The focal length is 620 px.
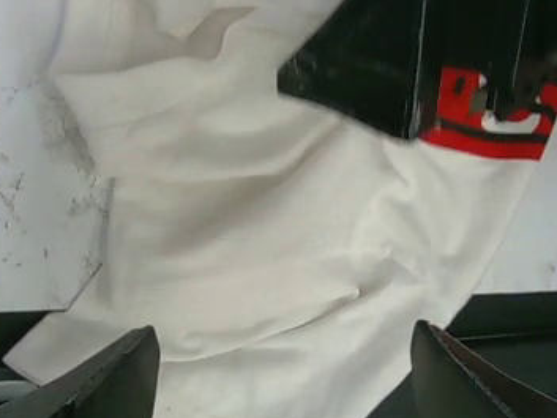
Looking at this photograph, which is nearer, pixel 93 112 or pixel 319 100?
pixel 319 100

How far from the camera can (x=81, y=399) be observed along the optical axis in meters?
0.095

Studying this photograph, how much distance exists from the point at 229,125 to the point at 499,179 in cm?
17.7

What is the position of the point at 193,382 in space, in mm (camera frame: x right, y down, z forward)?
(-45, 93, 324)

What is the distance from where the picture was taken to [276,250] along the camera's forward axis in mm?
317

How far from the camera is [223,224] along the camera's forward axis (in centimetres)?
30.4

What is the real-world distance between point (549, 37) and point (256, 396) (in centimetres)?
22.9

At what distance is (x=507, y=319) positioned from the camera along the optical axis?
41.7 cm

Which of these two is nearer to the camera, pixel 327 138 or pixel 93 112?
pixel 93 112

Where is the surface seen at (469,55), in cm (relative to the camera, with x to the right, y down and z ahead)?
(7.2, -5.7, 23.7)

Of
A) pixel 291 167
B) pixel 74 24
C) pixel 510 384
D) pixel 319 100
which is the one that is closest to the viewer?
pixel 510 384

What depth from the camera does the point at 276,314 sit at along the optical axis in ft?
1.107

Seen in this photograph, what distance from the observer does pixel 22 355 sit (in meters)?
0.290

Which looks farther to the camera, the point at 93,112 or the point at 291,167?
the point at 291,167

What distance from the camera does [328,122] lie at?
32.8 centimetres

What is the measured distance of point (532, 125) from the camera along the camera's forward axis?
38.3cm

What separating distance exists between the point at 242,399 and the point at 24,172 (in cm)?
16.3

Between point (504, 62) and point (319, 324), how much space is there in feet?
0.591

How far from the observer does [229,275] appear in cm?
31.2

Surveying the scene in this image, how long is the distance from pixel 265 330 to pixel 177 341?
0.049 metres

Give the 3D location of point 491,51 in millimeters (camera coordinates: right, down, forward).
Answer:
(78, -58, 231)

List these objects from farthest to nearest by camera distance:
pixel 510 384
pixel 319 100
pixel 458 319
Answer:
pixel 458 319, pixel 319 100, pixel 510 384

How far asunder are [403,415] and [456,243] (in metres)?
0.115
